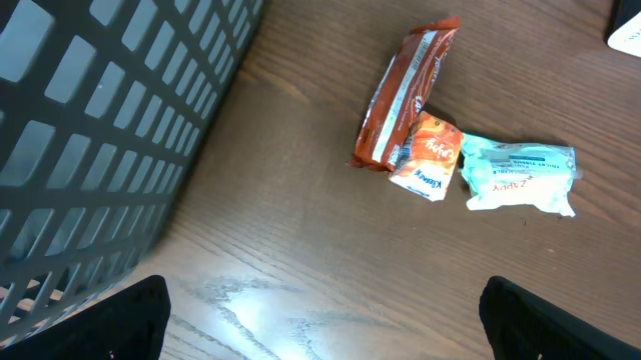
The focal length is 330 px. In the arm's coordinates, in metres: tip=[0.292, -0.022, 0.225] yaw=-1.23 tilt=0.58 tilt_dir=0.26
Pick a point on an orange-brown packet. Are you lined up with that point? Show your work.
Orange-brown packet: pixel (402, 94)
Where the gripper would land: (310, 241)
Gap right in the picture ~ 0.087 m
Gap up in the picture ~ 0.142 m
Picture right, in the arm's axes = (cos(yaw), sin(yaw)) = (cos(-1.23), sin(-1.23)) = (0.334, -0.942)
Picture up, in the arm's axes = (-sin(yaw), cos(yaw)) = (0.942, 0.334)
Move = gap right * picture right + gap up * picture up = 0.087 * (0.334, -0.942) + 0.142 * (0.942, 0.334) = (0.163, -0.035) m
Goal = tip + move = (0.292, -0.022) + (0.163, -0.035) = (0.455, -0.057) m
Length of the move = sqrt(0.163**2 + (-0.035)**2) = 0.167 m
Lined up (within 0.02 m)? 0.167 >= 0.02, so no
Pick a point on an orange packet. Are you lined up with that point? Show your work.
Orange packet: pixel (424, 171)
Where the gripper would land: (310, 241)
Gap right in the picture ~ 0.106 m
Gap up in the picture ~ 0.068 m
Picture right, in the arm's axes = (cos(yaw), sin(yaw)) = (cos(-1.23), sin(-1.23)) = (0.334, -0.942)
Picture up, in the arm's axes = (-sin(yaw), cos(yaw)) = (0.942, 0.334)
Move = gap right * picture right + gap up * picture up = 0.106 * (0.334, -0.942) + 0.068 * (0.942, 0.334) = (0.099, -0.077) m
Goal = tip + move = (0.292, -0.022) + (0.099, -0.077) = (0.391, -0.099) m
Length of the move = sqrt(0.099**2 + (-0.077)**2) = 0.125 m
Lined up (within 0.02 m)? 0.125 >= 0.02, so no
